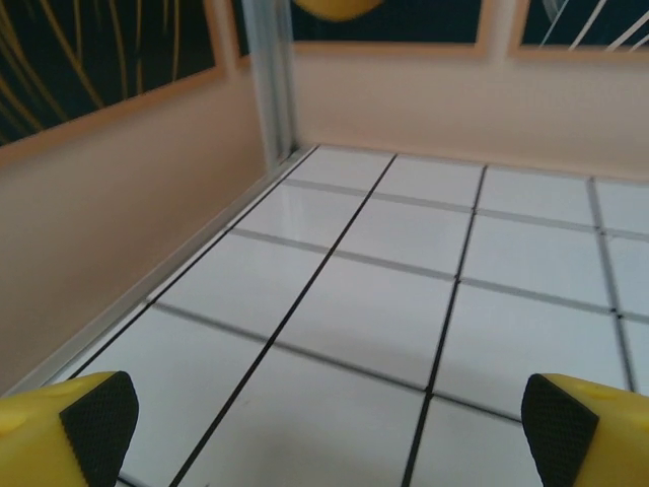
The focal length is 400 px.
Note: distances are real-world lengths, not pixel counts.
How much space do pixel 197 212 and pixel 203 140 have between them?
77 mm

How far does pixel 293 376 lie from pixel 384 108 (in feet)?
1.197

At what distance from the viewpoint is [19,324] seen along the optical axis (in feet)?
0.901

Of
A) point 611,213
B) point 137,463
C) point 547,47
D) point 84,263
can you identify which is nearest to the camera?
point 137,463

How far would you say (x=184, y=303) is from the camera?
0.287 metres

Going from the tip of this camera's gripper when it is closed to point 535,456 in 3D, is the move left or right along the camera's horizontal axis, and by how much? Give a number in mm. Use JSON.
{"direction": "right", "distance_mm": 46}

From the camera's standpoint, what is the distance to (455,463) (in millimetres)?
187

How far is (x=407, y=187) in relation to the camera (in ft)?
1.338

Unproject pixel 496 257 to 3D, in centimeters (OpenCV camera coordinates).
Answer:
(13.4, 0.9, 30.9)

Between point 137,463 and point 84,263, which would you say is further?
point 84,263

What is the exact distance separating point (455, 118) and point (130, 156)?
13.63 inches

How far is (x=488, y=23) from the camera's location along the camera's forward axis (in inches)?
15.61

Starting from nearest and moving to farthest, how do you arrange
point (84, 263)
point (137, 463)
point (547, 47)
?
1. point (137, 463)
2. point (84, 263)
3. point (547, 47)

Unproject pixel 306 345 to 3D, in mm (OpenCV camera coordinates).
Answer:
(-10, 62, 250)

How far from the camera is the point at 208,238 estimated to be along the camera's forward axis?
353 millimetres

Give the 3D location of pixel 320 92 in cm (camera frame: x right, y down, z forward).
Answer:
(-0.2, -19.6, 51.2)

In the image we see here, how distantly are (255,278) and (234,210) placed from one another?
0.112 m

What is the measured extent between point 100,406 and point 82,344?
0.221m

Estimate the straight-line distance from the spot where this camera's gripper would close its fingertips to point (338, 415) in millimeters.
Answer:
129

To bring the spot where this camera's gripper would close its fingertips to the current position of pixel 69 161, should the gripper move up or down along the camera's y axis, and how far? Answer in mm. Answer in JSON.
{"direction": "up", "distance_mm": 96}

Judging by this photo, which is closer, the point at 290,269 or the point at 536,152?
the point at 290,269

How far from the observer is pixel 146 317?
279 millimetres

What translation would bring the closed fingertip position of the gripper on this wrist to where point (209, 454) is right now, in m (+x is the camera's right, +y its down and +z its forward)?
(-0.058, 0.069, 0.104)

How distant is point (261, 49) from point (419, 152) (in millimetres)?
226

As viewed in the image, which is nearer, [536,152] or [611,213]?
[611,213]

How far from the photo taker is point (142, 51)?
0.339 meters

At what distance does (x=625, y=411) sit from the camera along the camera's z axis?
0.231 feet
